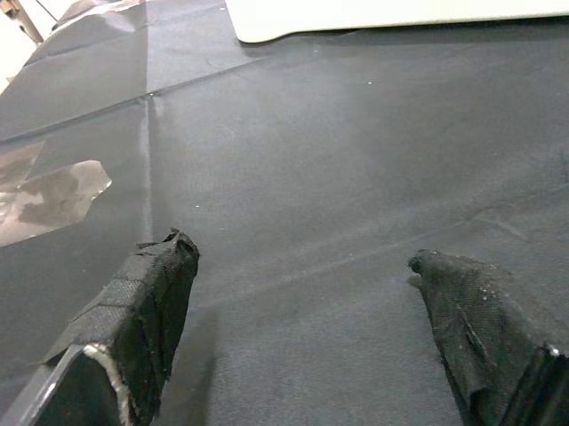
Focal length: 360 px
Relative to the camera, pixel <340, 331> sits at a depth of eleven centimetres.
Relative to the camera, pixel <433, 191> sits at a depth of fourteen centimetres.
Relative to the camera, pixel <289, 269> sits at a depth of thirteen centimetres.
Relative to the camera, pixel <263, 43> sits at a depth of thirty-one centimetres.
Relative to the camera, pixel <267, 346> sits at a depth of eleven centimetres.
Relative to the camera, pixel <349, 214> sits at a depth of fifteen centimetres.
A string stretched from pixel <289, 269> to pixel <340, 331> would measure three centimetres.
